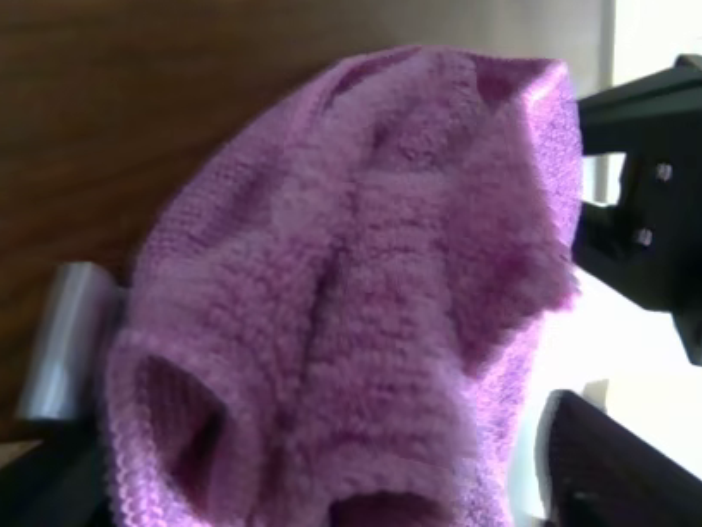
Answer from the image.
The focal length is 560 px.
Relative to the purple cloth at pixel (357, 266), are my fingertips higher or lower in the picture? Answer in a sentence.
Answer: The fingertips are lower in the picture.
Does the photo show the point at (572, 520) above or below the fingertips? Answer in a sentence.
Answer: In the photo, the point at (572, 520) is below the fingertips.
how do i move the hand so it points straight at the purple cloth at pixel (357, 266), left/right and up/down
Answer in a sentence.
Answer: In the plane at right angles to the fingers, the tool must move to align with the purple cloth by 0 cm right and 3 cm up.
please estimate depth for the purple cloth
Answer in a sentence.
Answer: The purple cloth appears at a camera distance of 8 cm.
